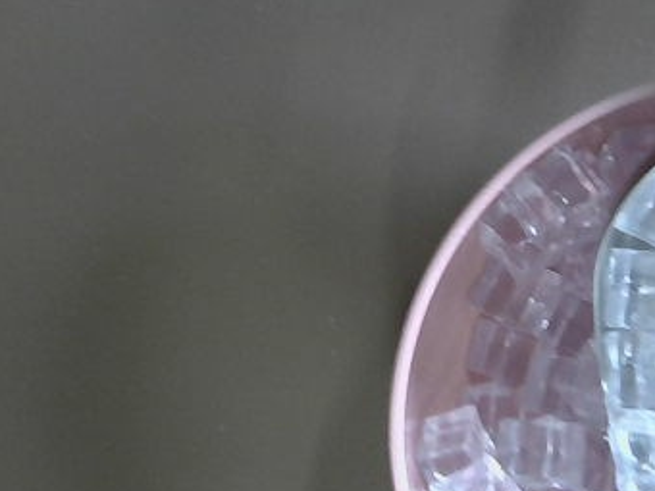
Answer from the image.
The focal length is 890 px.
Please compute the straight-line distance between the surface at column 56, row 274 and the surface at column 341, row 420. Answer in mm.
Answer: 118 mm
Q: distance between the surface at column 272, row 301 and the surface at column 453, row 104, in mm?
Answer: 102 mm
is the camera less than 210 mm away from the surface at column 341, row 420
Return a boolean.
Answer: false
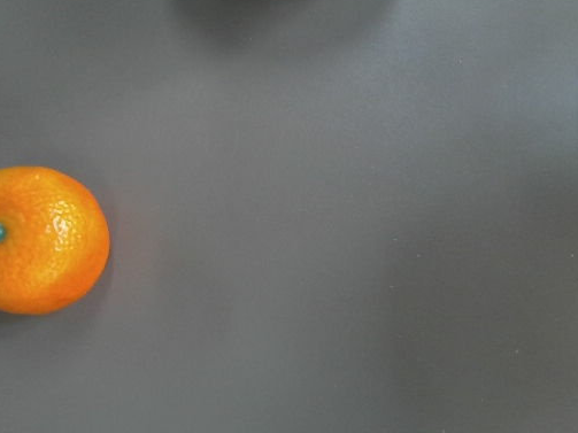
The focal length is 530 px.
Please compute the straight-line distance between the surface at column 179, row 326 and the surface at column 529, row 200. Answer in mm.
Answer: 195 mm
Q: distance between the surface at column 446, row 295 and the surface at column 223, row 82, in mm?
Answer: 169 mm
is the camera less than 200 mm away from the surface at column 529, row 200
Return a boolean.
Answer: false
